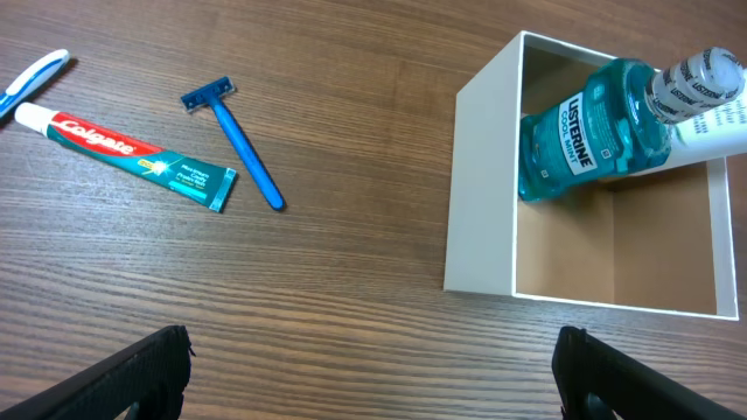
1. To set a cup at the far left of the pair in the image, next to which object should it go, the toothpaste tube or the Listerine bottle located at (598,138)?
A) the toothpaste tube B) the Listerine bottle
A
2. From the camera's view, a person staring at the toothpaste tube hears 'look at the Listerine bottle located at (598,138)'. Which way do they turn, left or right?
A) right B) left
A
